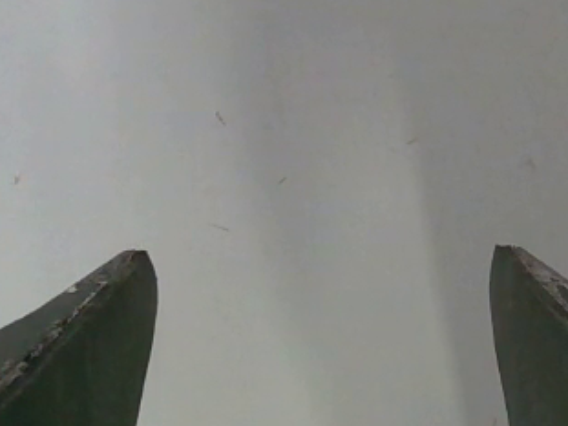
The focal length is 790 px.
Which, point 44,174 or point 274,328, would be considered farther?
point 44,174

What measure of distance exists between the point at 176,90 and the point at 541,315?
208 mm

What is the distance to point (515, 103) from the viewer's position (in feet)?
0.917

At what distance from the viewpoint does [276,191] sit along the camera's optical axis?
27.9cm

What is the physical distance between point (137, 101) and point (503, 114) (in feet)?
0.442

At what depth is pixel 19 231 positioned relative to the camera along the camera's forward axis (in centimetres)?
28.5

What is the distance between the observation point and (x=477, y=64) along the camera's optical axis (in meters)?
0.285

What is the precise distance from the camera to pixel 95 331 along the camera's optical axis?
0.373 feet

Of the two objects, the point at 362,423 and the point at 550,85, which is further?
the point at 550,85

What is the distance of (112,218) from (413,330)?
11.2cm

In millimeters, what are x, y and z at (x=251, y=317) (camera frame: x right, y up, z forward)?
(-10, -34, 266)

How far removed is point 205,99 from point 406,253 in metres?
0.094

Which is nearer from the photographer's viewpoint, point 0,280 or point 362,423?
point 362,423

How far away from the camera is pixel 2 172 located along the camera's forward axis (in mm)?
292

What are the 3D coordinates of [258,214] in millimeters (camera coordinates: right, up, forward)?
(-8, 0, 277)

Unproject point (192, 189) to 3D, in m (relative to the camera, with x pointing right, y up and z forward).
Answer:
(-0.032, 0.009, 0.283)

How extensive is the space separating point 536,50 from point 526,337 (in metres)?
0.191

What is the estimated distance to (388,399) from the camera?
0.833 ft

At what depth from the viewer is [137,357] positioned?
5.45 inches

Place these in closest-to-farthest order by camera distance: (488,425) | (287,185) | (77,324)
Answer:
(77,324) → (488,425) → (287,185)

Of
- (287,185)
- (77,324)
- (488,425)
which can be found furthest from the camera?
(287,185)

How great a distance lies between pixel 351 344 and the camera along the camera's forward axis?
26.0cm

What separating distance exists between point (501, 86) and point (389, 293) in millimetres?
87
